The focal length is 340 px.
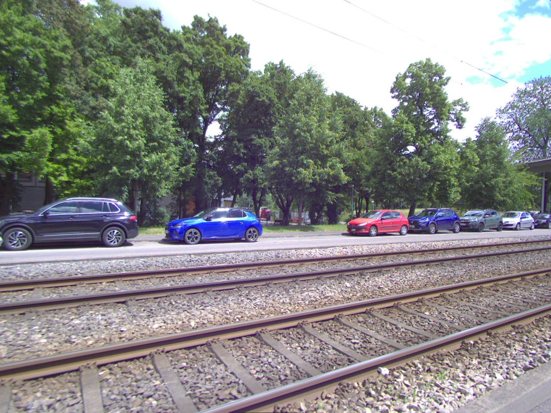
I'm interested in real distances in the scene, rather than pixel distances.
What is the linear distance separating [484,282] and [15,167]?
23.9 metres

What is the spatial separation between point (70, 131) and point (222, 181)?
11.9 metres

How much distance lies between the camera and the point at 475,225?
23626 millimetres

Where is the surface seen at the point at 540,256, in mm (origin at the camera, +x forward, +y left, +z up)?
(11461, -8952, -1619)

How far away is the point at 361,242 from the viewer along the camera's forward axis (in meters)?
14.2

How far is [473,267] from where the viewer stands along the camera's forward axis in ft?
29.0

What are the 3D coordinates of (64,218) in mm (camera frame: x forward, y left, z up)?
(11012, 6870, -366)

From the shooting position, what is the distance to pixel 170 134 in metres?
16.0

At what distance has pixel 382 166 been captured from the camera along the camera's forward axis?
25564 millimetres

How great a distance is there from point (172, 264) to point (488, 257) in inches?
381

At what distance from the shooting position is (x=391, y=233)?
19.5m

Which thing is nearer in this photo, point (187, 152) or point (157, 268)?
point (157, 268)

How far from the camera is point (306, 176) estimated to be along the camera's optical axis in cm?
1904

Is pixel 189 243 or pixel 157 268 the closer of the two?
pixel 157 268

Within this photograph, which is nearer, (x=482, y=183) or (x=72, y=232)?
(x=72, y=232)

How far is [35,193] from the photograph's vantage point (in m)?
49.0

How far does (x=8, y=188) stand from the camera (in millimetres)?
20474

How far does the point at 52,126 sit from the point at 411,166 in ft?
75.0

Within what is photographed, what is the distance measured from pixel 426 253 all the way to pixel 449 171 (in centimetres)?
1692

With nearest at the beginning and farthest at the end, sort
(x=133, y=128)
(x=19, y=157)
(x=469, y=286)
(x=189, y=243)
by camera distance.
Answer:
(x=469, y=286) → (x=189, y=243) → (x=133, y=128) → (x=19, y=157)

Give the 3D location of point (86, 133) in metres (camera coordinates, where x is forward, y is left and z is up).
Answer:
(15.21, 8.46, 3.16)

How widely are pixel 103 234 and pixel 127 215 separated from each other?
3.22 ft

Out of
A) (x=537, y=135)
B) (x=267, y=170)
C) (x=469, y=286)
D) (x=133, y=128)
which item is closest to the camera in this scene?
(x=469, y=286)
